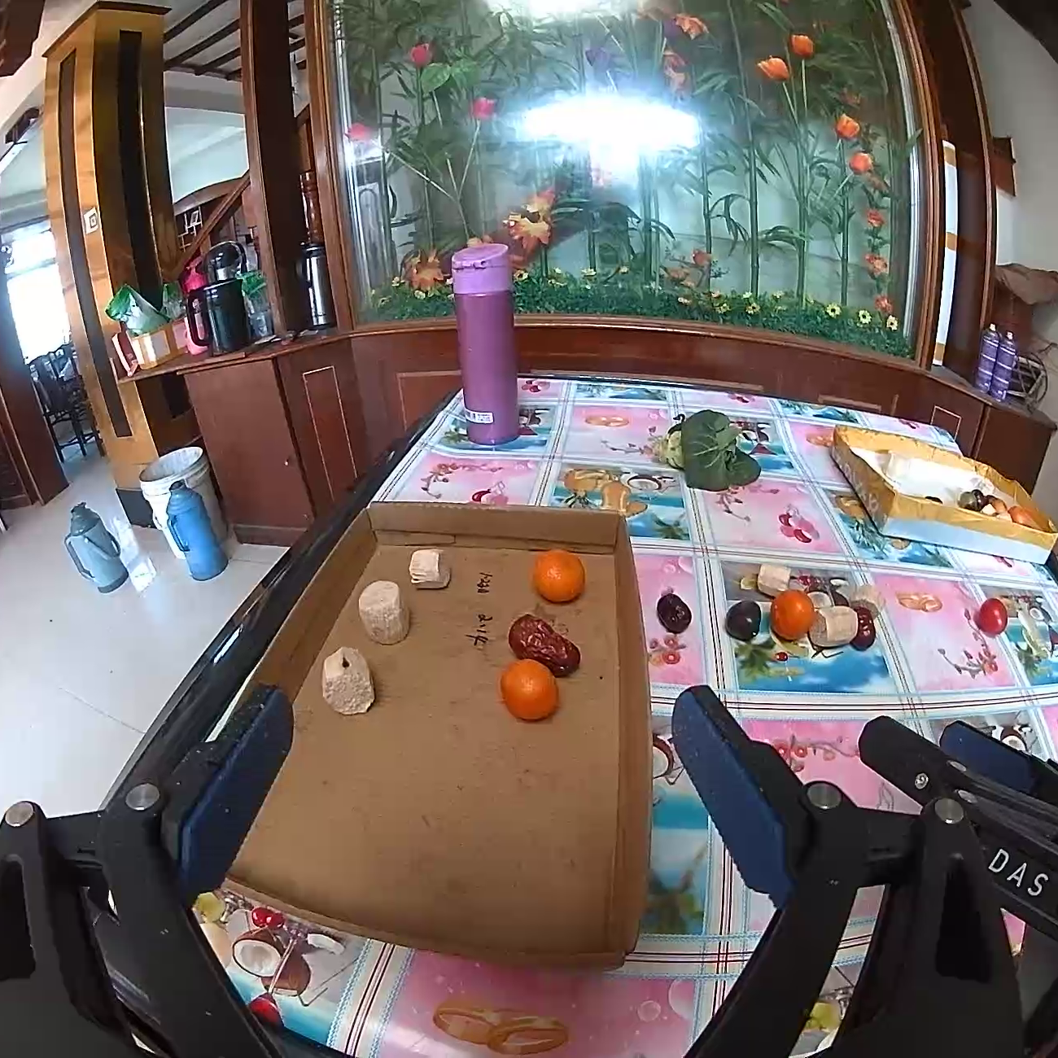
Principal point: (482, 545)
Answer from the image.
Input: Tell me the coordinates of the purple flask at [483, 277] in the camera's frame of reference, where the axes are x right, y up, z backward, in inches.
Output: [0.0, 10.9, -18.1]
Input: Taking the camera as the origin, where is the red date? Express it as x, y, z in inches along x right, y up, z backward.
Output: [1.1, -2.0, -11.3]
